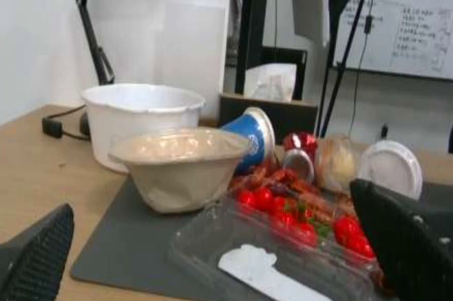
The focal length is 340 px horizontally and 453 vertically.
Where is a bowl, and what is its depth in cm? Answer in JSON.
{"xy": [180, 168], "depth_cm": 40.8}
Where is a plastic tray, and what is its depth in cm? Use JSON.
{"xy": [222, 227], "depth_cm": 41.1}
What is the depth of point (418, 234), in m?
0.086
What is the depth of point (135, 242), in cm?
38.9
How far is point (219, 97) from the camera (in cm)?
78.7
